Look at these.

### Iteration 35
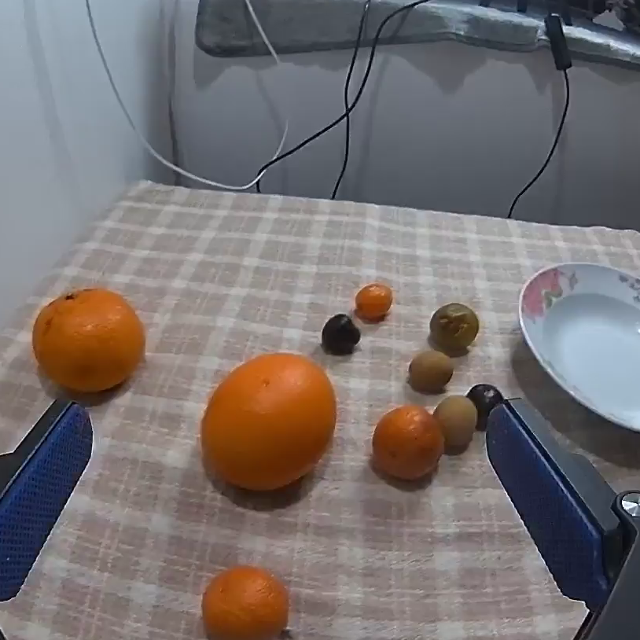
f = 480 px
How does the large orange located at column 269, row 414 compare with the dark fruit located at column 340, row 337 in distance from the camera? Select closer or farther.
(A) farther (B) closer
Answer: B
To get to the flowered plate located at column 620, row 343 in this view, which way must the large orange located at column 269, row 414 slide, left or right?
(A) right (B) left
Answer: A
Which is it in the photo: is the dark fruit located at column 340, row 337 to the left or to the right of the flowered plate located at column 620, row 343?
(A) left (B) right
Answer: A

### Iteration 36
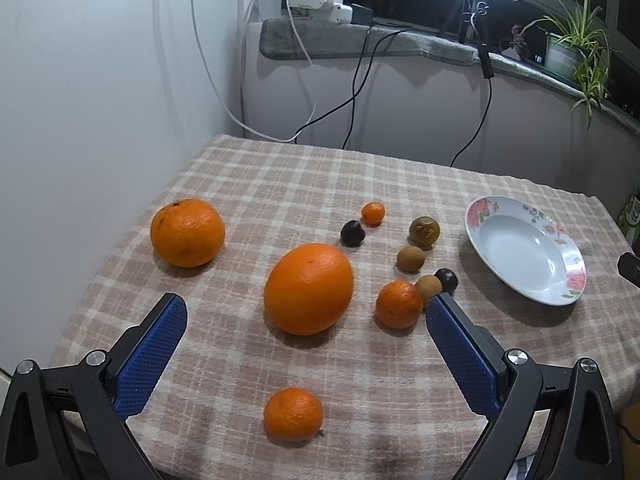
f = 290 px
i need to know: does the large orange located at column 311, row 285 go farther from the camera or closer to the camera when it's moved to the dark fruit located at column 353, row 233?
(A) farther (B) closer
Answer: A
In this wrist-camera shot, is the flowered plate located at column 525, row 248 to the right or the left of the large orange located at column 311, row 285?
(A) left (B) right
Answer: B
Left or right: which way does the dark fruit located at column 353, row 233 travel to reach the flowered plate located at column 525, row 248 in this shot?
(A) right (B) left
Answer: A

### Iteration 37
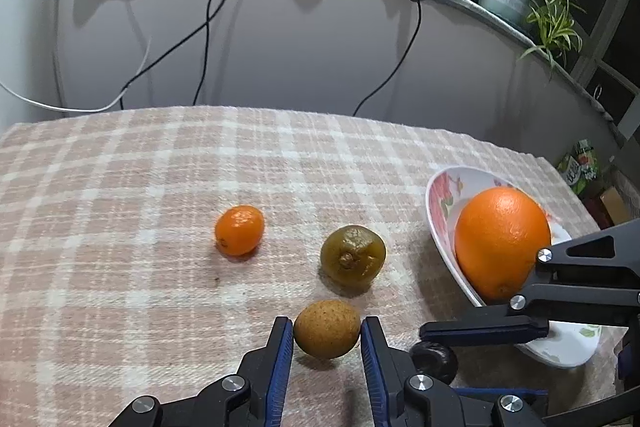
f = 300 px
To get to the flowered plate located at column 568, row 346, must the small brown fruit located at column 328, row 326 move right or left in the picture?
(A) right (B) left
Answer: A
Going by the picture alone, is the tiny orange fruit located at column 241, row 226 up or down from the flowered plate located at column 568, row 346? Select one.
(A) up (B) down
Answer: A
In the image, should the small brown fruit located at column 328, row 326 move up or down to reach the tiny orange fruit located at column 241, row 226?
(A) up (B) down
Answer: A
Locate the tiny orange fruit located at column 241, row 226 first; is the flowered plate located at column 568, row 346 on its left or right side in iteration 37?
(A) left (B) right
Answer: B
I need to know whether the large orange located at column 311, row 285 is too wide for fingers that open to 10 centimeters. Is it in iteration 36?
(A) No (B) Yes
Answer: A
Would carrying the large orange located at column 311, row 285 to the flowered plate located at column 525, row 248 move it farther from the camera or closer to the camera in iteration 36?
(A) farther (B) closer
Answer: A
